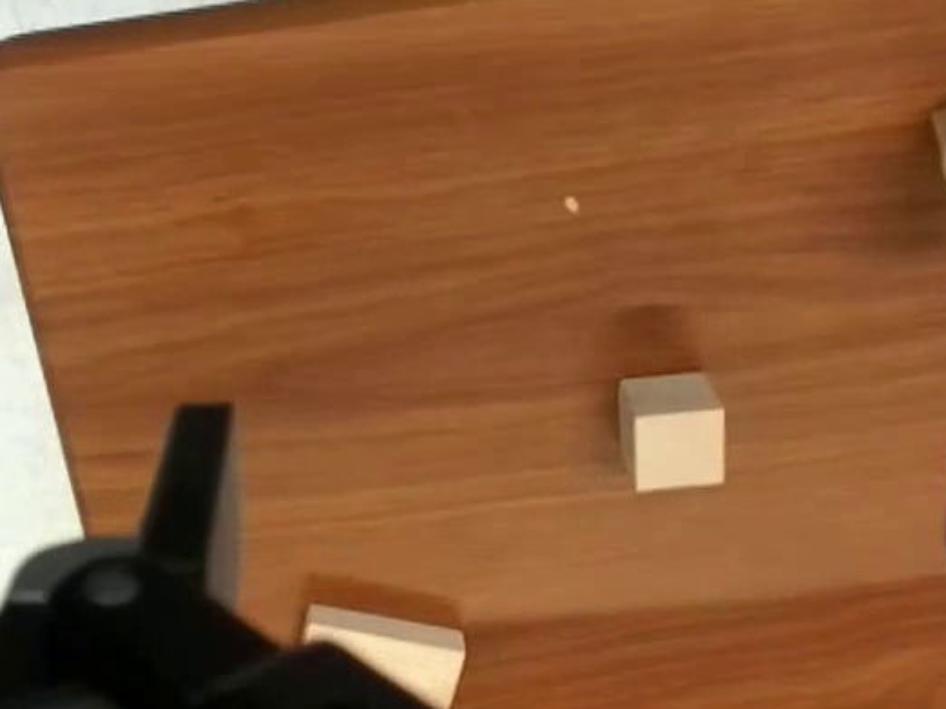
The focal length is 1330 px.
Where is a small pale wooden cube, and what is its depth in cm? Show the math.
Position in the image: (671, 412)
Endpoints: (667, 376), (678, 488)
Apparent span = √((678 − 667)² + (488 − 376)²) = 113 px
Actual span ≈ 3.9 cm
Distance = focal length × actual span ÷ apparent span = 1330 × 3.9 ÷ 113 = 45.9 cm
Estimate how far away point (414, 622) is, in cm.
52.3
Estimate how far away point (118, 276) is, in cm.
46.7
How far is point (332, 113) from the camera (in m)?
0.445
